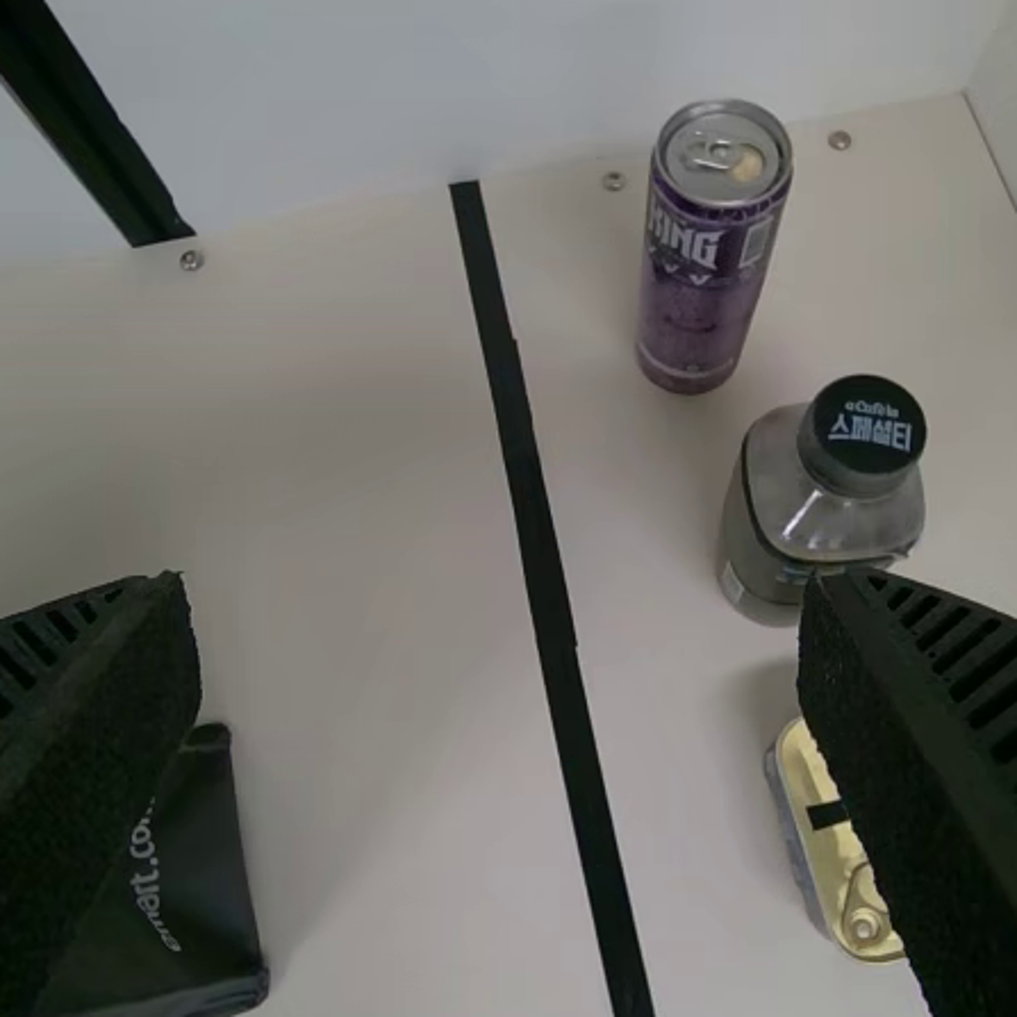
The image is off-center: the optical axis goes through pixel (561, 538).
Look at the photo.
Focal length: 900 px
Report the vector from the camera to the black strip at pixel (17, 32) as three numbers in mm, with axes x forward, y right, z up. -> (398, -245, 227)
